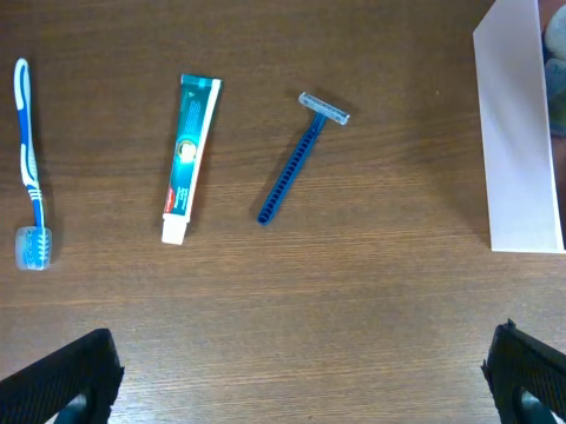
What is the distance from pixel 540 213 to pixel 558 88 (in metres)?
0.09

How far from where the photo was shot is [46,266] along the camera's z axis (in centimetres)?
33.4

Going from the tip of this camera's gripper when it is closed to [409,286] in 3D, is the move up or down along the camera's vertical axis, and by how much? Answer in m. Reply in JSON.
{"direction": "down", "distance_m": 0.027}

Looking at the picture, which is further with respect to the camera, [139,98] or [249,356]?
[139,98]

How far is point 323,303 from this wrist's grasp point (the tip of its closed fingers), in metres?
0.22

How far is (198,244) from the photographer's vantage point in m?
0.33

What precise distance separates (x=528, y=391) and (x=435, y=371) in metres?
0.25

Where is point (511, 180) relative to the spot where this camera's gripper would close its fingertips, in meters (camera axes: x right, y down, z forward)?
(0.156, -0.056, 0.165)

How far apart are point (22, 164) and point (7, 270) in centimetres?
9.3

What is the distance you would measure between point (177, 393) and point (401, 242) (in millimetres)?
222

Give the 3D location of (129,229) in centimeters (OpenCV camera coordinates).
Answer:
(-13.1, 1.5, 33.6)

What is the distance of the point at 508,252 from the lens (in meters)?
0.30

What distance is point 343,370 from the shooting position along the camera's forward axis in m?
0.30

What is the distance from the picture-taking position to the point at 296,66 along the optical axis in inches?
13.19

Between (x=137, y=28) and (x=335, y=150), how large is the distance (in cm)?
21.3

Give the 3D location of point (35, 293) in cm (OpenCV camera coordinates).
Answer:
(-21.1, 7.0, 33.9)

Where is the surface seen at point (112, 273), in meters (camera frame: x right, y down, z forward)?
(-0.144, 0.053, 0.333)

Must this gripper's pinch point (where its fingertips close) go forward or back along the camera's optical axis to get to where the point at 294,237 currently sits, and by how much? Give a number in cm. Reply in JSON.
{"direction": "forward", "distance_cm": 22.5}

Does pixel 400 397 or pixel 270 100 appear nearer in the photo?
pixel 400 397

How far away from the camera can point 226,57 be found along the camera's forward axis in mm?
343

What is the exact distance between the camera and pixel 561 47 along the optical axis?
0.21 m

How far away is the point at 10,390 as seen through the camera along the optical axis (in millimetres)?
67

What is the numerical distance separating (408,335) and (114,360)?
0.26 metres

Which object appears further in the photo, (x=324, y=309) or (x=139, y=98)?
(x=139, y=98)

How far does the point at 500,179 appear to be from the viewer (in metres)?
0.28
